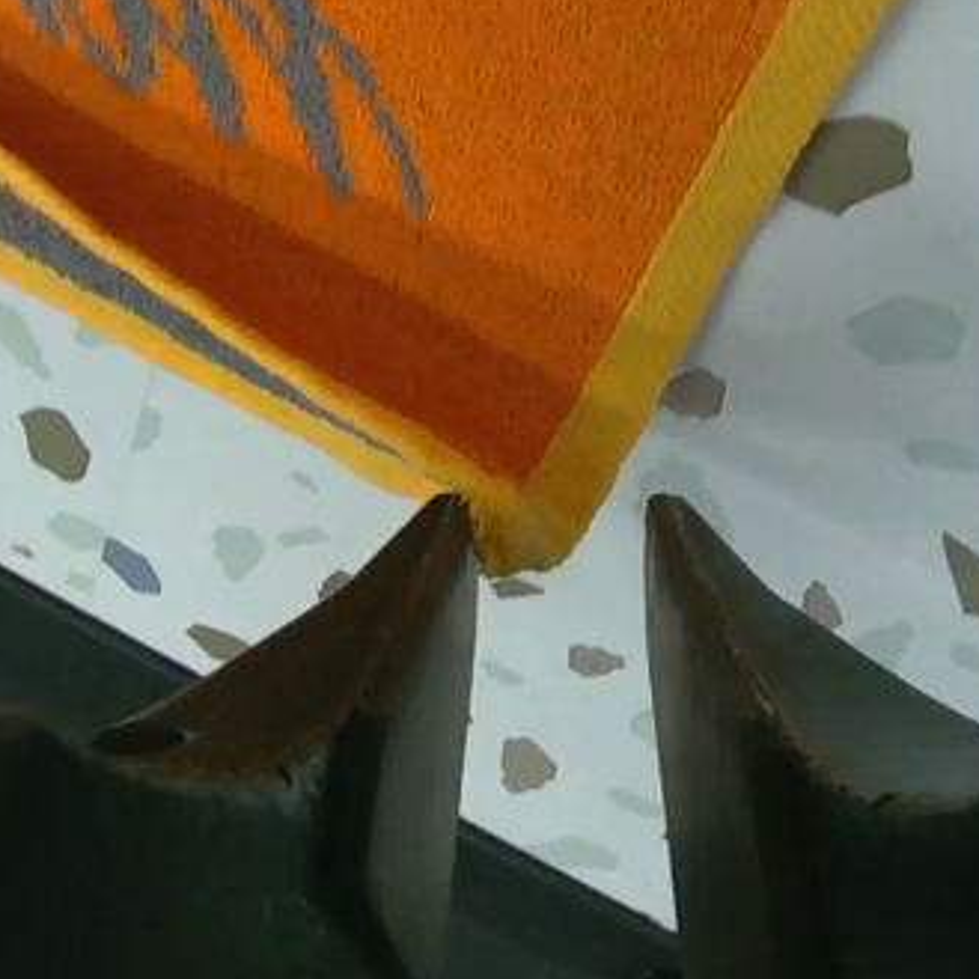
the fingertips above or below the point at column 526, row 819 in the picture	above
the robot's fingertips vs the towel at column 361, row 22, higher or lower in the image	lower
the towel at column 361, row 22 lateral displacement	left by 2.3 cm
